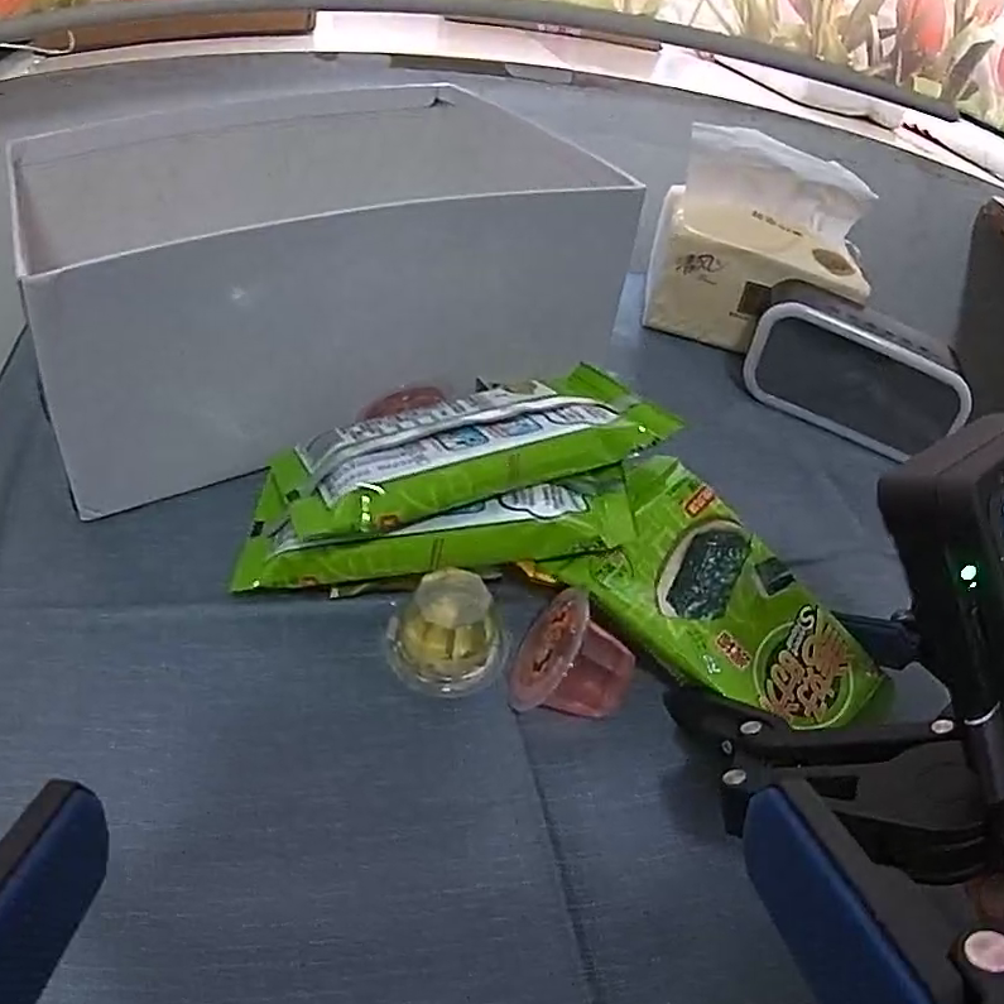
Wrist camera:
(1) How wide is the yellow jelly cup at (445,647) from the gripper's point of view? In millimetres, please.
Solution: 40 mm
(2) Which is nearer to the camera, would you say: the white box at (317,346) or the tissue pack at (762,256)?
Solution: the white box
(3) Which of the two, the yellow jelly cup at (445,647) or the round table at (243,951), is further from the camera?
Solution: the yellow jelly cup
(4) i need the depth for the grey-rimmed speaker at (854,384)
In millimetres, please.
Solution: 394 mm
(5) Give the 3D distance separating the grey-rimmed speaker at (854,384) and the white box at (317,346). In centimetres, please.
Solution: 30.3 cm
